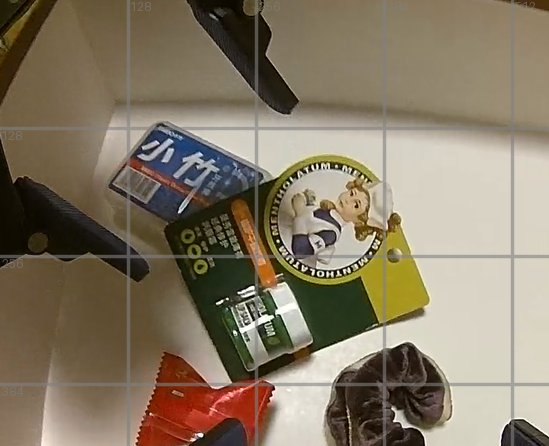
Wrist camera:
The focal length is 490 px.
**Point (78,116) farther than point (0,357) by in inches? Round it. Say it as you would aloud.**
Three inches.

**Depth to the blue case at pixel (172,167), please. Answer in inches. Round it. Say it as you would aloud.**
Ten inches.

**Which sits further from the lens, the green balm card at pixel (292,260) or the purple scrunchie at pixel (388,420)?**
The green balm card.

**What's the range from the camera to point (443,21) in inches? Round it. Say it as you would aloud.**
Nine inches.

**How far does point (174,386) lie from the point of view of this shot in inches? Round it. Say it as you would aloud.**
Nine inches.

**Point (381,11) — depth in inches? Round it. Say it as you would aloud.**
Nine inches.

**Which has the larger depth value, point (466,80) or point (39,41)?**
Point (466,80).

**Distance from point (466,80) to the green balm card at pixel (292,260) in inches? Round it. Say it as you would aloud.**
Six inches.

